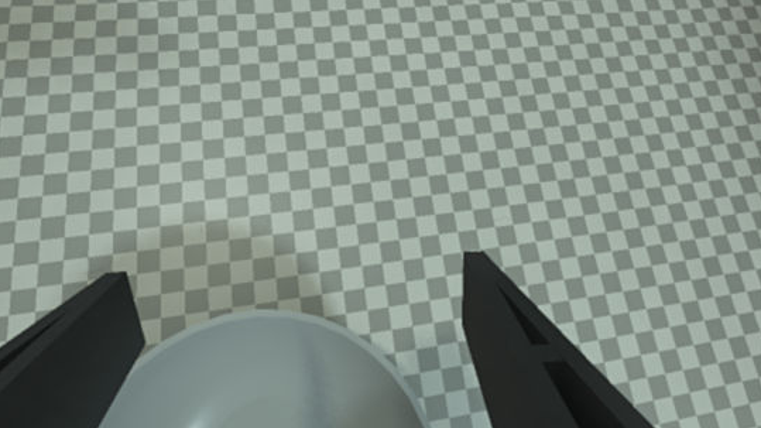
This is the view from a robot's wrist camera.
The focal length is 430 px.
Input: Please state the horizontal and vertical adjustment that aligns the gripper's axis with the bowl at (263,418).
Output: Left: 4.0 cm / down: 14.9 cm
Input: Which direction, left or right, aligns the end effector with the surface at (422,281)?
Output: Right
Input: Given the gripper's current pointing direction, how far ahead of the fingertips is the bowl at (263,418)?
Output: About 9.8 cm
